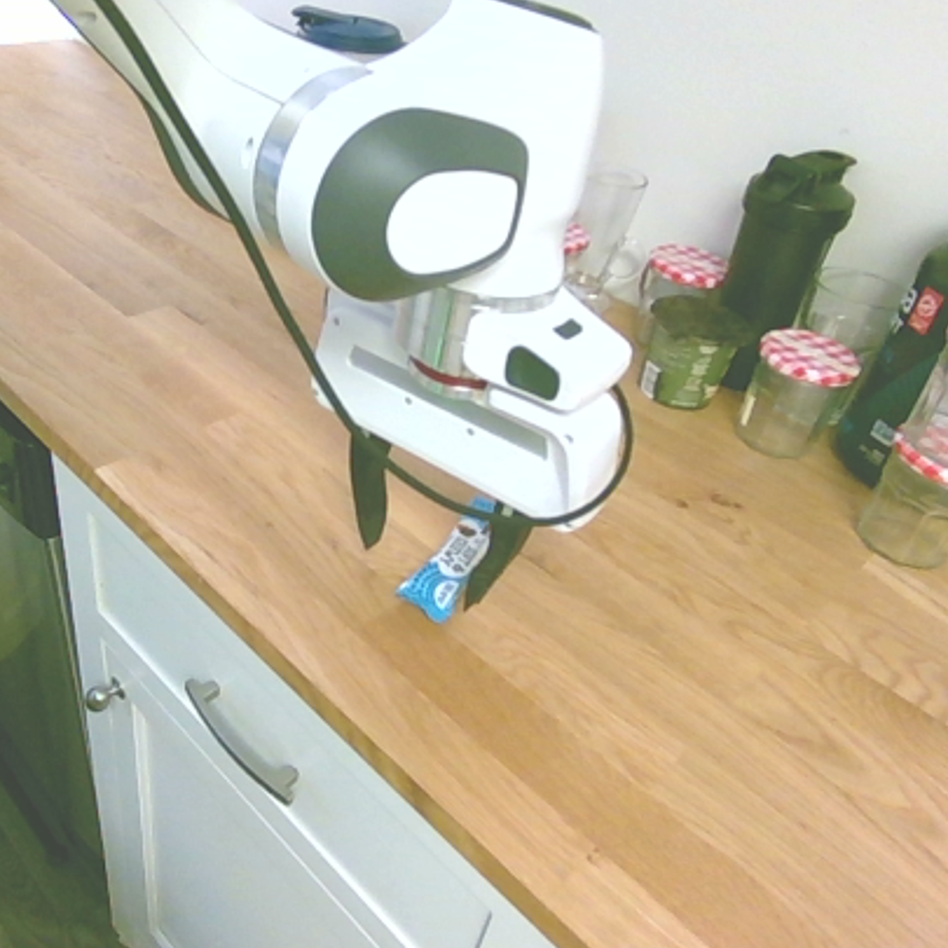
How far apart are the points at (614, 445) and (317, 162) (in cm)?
22.9
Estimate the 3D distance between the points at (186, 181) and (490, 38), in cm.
16.5
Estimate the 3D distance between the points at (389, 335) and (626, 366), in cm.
13.5
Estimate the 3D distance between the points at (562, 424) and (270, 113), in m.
0.209
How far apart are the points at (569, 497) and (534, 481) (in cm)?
2.3
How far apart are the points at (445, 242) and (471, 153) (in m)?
0.038
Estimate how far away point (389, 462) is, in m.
0.598
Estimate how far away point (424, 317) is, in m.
0.480
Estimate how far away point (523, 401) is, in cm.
48.0
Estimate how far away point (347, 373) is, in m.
0.568
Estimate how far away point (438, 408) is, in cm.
53.2
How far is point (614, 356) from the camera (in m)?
0.478
